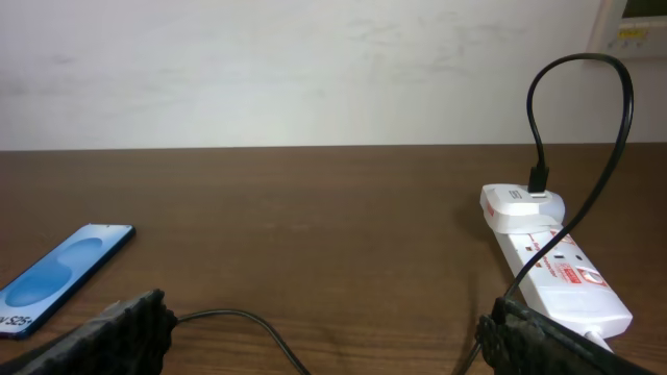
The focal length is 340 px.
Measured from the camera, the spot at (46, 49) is 59.3 cm away.
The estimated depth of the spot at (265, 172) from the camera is 55.3 cm.
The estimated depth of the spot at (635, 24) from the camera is 47.8 cm.
